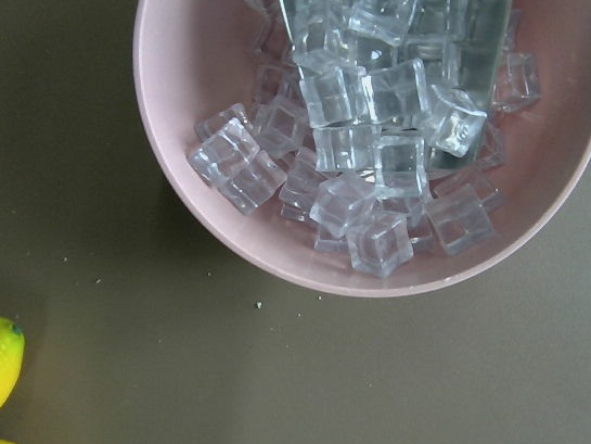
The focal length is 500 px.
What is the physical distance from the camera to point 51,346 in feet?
1.039

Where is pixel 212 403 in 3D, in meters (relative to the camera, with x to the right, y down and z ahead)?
(-0.052, 0.113, 0.316)

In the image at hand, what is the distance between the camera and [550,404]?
0.311 m

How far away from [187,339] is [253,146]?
0.138 meters

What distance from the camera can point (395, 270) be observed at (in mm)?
229

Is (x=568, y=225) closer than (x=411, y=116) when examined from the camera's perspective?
No

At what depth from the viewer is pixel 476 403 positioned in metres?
0.312

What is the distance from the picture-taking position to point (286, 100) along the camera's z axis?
0.823ft

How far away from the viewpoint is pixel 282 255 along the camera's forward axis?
9.28 inches

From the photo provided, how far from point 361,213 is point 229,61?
12.0 cm

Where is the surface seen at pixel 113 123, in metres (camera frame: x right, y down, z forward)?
(-0.112, -0.061, 0.312)

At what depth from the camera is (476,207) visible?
22.7 centimetres

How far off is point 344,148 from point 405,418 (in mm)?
185

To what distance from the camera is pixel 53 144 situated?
0.313 metres

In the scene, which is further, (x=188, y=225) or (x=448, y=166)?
(x=188, y=225)

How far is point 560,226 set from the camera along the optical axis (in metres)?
0.306

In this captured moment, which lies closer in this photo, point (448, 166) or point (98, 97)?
point (448, 166)

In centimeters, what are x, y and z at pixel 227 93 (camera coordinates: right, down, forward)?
(-3.8, -7.2, 28.3)

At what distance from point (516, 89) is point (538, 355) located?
0.169 m

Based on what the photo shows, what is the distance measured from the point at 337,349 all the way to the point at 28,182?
0.710 feet

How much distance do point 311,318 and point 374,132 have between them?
0.136 metres
